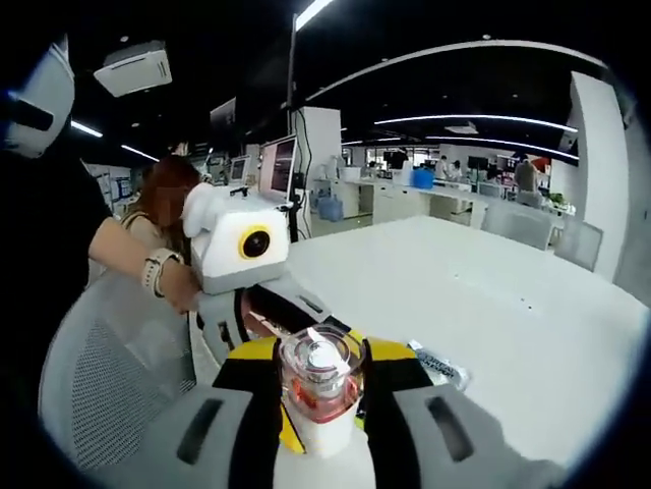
* **the flat foil sachet near x=444, y=365 camera distance:** 233 mm.
* **Distance (the cap near x=322, y=368, the point at x=477, y=358):** 295 mm.
* **the cap near x=322, y=368 distance to camera:** 92 mm.
* **measured depth of the point at x=479, y=346:** 248 mm.
* **the point at x=343, y=176 observed depth:** 3780 mm.
* **range to the point at x=409, y=134:** 4916 mm.
